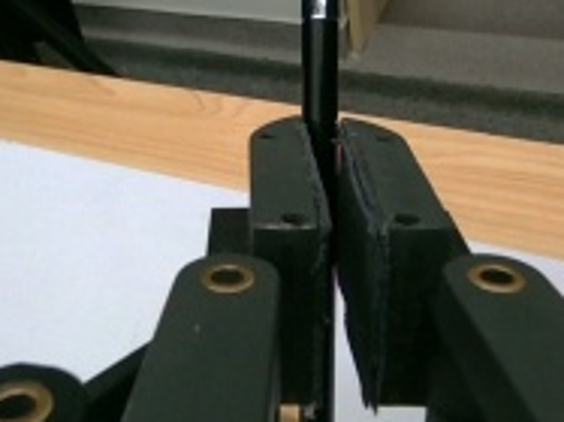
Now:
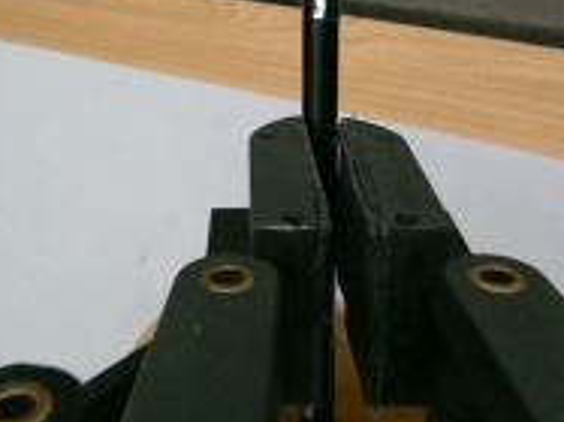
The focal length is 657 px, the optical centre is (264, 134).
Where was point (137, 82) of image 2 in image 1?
[128, 180]
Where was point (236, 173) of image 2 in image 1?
hidden
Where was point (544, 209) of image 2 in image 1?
hidden
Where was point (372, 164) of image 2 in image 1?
on the gripper
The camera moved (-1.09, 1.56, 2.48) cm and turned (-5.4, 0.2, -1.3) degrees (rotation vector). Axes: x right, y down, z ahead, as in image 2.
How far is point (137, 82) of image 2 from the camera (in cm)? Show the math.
Match in image 1: (128, 180)
Lens distortion: small
Corrected for the turn = (128, 180) rotated by (5.4, -0.2, 1.3) degrees = (126, 115)
Disparity in y = 115 - 82 = 33 px
Pixels from centre = 115 - 134 = -19 px
Depth = (focal length × move down - pixels from centre × move ahead) / disparity = (657 × 1.56 - (-19) × 2.48) / 33 = (1024.92 - (-47.12)) / 33 = 1072.04 / 33 = 32.5 cm
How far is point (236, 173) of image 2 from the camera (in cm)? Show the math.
Match in image 1: hidden, so can't triangulate
Depth ≈ 27.1 cm
